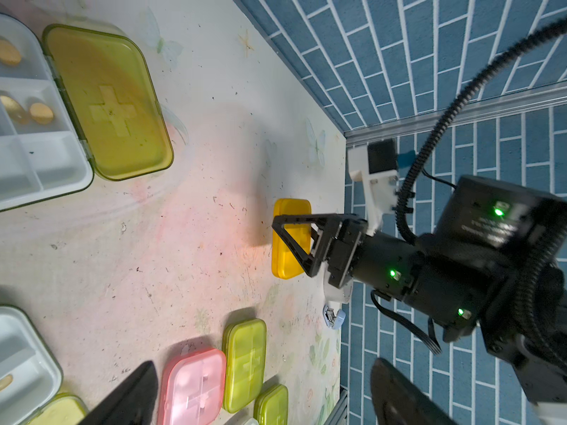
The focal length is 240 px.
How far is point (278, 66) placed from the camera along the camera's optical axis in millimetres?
407

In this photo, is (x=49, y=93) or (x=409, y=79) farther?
(x=409, y=79)

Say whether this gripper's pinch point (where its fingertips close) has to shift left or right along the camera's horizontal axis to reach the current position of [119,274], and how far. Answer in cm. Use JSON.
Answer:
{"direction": "left", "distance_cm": 13.0}

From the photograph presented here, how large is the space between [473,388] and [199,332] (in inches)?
27.25

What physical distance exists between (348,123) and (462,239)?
595 millimetres

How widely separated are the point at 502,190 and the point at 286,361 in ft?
1.28

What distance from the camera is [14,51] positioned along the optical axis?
13.9 centimetres

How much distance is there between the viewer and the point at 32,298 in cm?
14.0

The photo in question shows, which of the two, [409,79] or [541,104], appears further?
[541,104]

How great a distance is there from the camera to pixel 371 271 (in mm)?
221

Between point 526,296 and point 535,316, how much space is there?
0.01m

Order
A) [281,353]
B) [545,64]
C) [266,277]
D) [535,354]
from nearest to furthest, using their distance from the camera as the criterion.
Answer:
[535,354]
[266,277]
[281,353]
[545,64]

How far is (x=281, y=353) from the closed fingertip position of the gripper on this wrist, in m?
0.36

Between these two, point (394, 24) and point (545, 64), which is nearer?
point (394, 24)

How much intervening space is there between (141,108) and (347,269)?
23.1 cm

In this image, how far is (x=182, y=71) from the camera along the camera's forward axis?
24.7 cm

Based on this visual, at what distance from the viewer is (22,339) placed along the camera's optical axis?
0.429 ft

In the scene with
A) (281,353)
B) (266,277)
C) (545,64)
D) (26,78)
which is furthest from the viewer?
(545,64)

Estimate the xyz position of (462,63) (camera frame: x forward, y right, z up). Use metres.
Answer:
(0.493, 0.329, 0.258)

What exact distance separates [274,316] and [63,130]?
34.2 centimetres

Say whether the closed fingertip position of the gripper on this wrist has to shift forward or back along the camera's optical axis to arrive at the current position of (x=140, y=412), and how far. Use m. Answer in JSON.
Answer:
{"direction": "back", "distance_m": 0.021}

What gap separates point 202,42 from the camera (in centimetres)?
27.1

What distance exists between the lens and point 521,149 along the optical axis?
601 mm

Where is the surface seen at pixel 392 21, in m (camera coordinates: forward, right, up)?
(0.402, 0.165, 0.274)

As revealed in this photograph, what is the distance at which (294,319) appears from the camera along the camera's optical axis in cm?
44.4

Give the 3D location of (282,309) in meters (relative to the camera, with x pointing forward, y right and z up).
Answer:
(0.407, -0.004, -0.159)

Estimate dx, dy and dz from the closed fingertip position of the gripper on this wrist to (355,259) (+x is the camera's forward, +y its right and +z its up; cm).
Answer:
(13.8, 7.4, 1.4)
